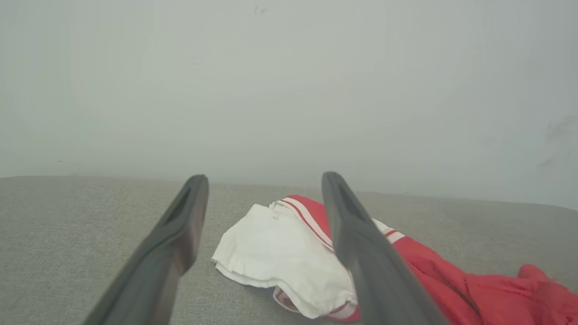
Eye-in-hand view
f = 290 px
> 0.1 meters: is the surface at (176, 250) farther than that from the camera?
no
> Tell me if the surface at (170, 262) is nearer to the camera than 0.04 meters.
no
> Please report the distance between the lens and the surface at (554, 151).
0.708 meters
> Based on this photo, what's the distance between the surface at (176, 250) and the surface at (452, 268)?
0.289 meters
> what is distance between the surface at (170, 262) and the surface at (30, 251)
0.311 meters
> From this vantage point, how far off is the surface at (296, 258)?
0.258 meters
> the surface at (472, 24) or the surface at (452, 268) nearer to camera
the surface at (452, 268)
